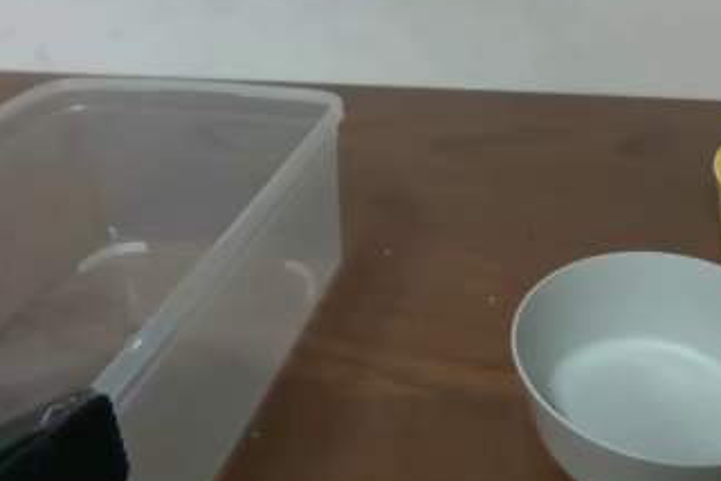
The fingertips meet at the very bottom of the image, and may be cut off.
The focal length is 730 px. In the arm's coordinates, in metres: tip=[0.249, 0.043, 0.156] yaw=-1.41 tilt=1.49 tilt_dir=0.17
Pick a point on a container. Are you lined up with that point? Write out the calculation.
Container: pixel (668, 354)
Where the gripper would land if lowered vertically: below the image
Offset right in the image ≈ 0.083 m
Offset up in the image ≈ 0.200 m
Image right, in the arm's axes = (cos(yaw), sin(yaw)) = (cos(-1.41), sin(-1.41)) = (0.160, -0.987)
Image up, in the arm's axes = (-sin(yaw), cos(yaw)) = (0.987, 0.160)
Move = offset right × image right + offset up × image up = 0.083 × (0.160, -0.987) + 0.200 × (0.987, 0.160) = (0.211, -0.050) m
Target = tip + move = (0.249, 0.043) + (0.211, -0.050) = (0.460, -0.007) m
Length of the move = √(0.211² + (-0.050)²) = 0.217 m
Lined up (within 0.02 m)? 0.217 ≥ 0.02, so no
